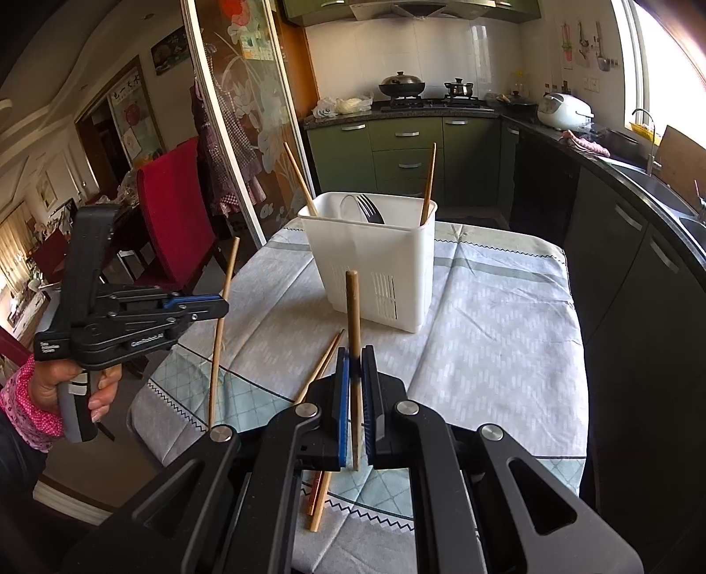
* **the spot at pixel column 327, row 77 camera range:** 65.2 in
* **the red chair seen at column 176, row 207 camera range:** 37.3 in
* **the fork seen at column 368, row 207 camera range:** 11.8 in
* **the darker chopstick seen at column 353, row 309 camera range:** 4.7 in
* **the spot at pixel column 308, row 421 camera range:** 2.9 in
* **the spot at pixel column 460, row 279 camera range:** 15.4 in
